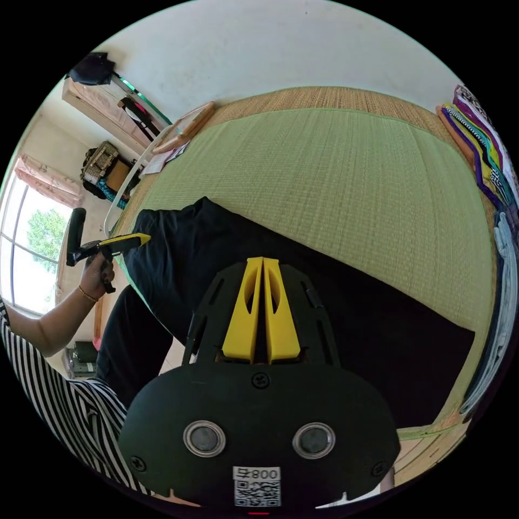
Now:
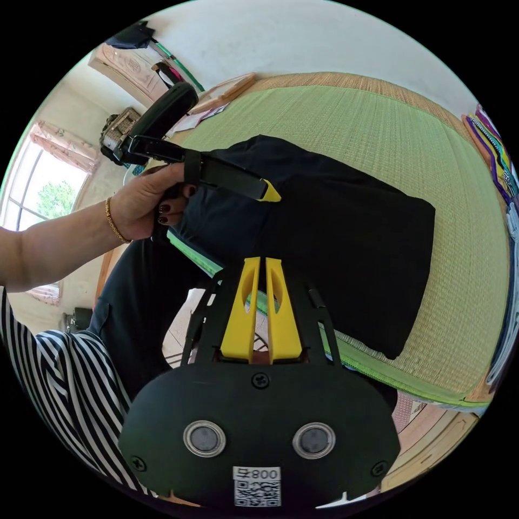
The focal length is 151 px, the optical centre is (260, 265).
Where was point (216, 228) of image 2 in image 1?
[175, 304]
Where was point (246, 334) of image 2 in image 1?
moved
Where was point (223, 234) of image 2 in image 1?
[180, 310]
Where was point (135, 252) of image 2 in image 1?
[122, 314]
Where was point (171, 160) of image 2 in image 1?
moved
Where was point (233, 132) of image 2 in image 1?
[187, 186]
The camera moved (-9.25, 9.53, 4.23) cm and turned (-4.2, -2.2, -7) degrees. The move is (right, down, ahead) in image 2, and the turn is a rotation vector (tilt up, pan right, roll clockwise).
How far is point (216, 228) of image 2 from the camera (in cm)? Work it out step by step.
Match in image 1: (175, 304)
Lens distortion: too large to triangulate
Estimated depth ≈ 23.4 cm
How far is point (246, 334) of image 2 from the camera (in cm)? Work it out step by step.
Match in image 1: it moved, so can't triangulate
Estimated depth ≈ 6.7 cm
